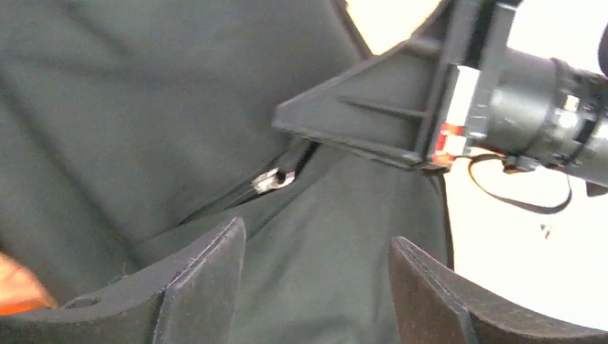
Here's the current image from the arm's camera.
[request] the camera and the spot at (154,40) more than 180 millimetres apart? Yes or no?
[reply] yes
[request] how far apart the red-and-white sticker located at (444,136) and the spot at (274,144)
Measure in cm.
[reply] 10.3 centimetres
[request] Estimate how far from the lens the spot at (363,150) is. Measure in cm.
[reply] 22.0 centimetres
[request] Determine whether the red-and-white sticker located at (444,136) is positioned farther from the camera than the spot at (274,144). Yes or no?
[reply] no
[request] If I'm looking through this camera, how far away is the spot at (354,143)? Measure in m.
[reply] 0.208 metres
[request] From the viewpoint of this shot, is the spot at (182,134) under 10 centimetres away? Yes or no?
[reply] no
